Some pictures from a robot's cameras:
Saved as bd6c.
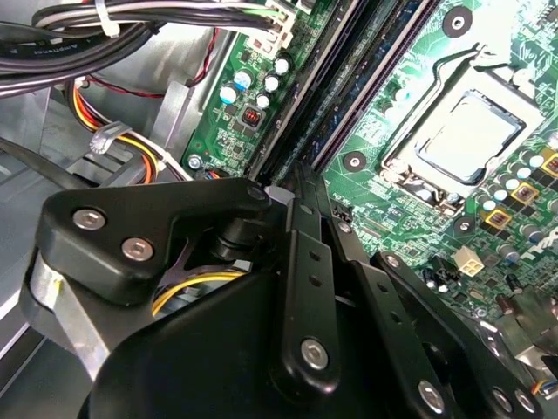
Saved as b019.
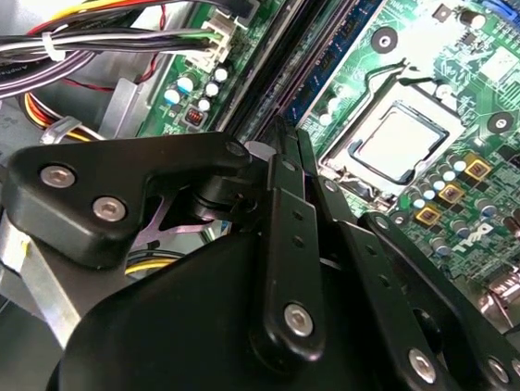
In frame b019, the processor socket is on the right.
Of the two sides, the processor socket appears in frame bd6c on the right.
